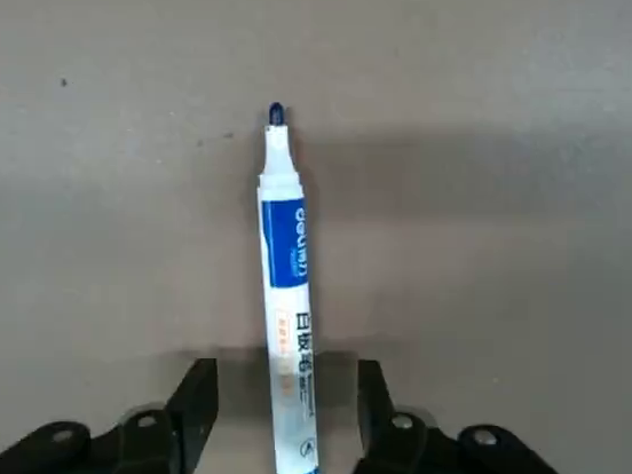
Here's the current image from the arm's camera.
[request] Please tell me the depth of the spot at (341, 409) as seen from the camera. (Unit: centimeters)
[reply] 16.4 cm.
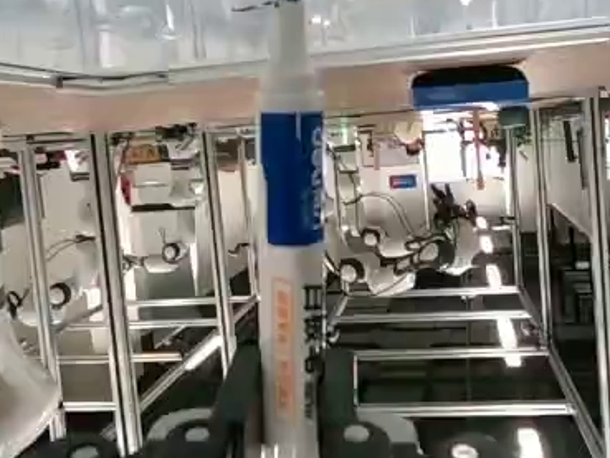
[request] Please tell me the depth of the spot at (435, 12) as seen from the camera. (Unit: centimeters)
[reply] 20.7 cm.
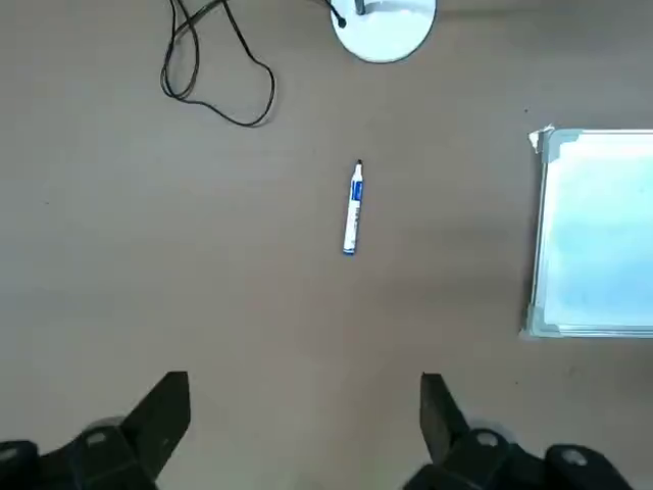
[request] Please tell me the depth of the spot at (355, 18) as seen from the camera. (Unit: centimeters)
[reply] 52.9 cm.
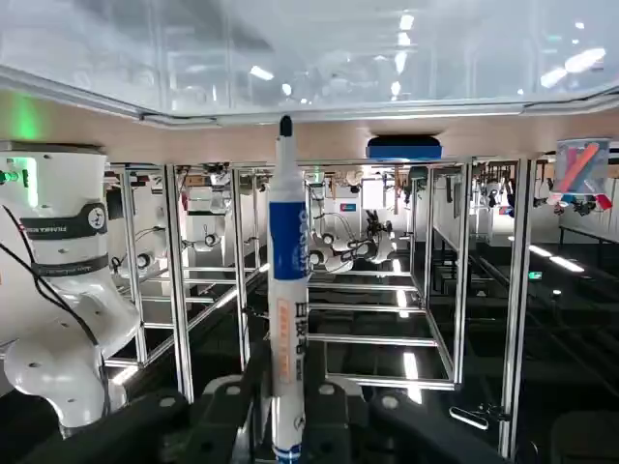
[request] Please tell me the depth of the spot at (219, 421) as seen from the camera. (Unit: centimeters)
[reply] 8.9 cm.
